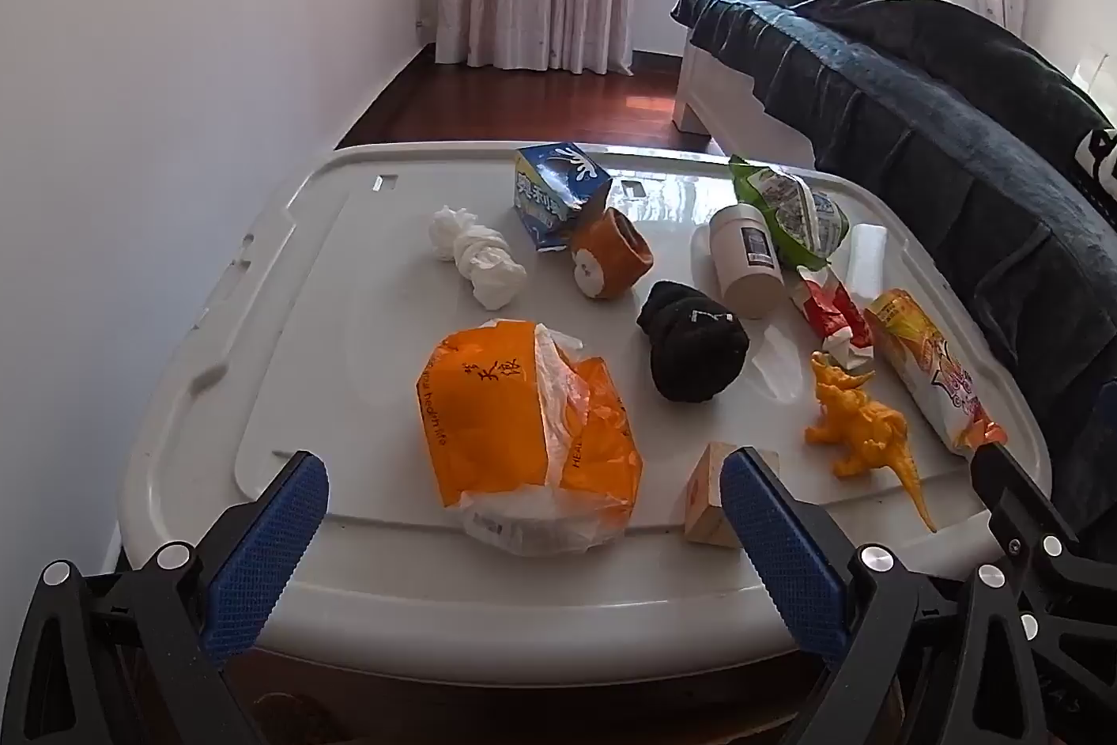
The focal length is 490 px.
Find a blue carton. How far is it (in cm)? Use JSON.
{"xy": [559, 185], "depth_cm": 32.3}
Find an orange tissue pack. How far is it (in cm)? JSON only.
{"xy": [528, 435], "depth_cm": 18.7}
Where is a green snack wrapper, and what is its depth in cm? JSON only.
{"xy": [809, 224], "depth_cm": 33.1}
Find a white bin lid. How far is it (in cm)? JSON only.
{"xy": [308, 349], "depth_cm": 27.6}
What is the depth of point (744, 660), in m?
0.17
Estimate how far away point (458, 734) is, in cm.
35.4
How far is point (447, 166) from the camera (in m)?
0.44
